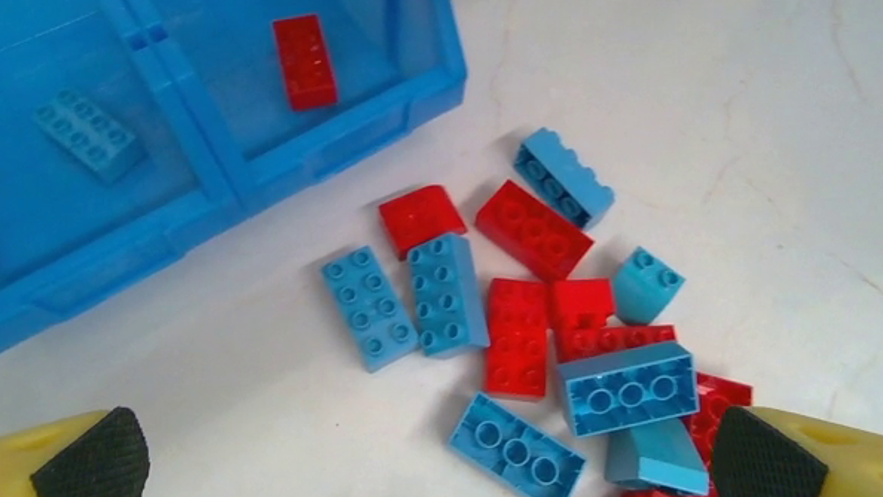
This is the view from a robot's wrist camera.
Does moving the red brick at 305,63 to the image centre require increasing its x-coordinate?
Yes.
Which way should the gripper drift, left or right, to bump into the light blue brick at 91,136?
Left.
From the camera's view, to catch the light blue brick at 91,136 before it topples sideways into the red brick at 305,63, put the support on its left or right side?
Right.
